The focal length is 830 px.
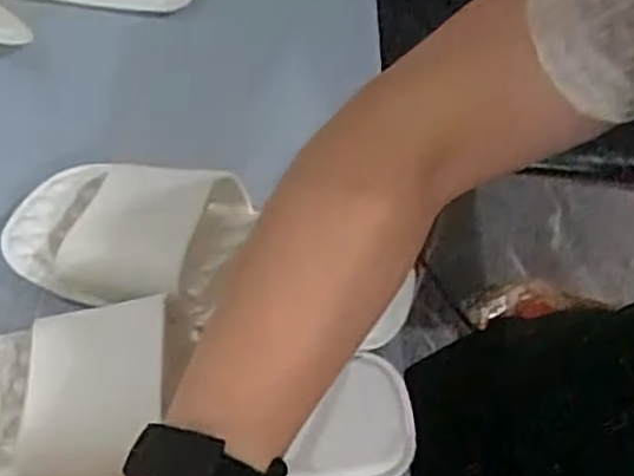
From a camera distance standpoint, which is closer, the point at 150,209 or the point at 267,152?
the point at 150,209

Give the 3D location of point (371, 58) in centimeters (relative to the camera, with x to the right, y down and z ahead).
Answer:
(5.3, -17.6, 82.1)

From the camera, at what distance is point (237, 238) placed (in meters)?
0.494

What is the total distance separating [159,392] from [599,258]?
1113 millimetres

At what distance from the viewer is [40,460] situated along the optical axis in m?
0.388

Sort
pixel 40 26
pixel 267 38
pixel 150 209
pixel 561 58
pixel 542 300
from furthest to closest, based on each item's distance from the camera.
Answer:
pixel 542 300
pixel 267 38
pixel 40 26
pixel 150 209
pixel 561 58

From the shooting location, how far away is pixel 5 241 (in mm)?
467

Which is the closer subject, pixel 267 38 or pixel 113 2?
pixel 113 2

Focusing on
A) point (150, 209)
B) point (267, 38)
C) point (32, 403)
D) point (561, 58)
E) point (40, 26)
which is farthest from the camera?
point (267, 38)

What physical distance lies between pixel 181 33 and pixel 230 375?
1.355ft

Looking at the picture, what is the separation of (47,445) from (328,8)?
0.490m

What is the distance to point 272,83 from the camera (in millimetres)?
764

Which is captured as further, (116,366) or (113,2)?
(113,2)

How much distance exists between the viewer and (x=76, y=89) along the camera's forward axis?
64.8 centimetres

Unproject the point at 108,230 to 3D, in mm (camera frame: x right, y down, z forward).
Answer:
(-111, -4, 440)

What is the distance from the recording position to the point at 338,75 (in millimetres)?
812

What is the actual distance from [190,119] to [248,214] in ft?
0.848

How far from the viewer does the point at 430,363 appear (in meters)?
0.621

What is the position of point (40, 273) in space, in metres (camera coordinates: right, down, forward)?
(-0.153, 0.020, 0.457)

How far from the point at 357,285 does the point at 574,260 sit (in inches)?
44.02

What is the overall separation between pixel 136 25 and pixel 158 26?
18 mm

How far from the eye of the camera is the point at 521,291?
2.644 feet

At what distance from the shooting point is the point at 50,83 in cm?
63.1
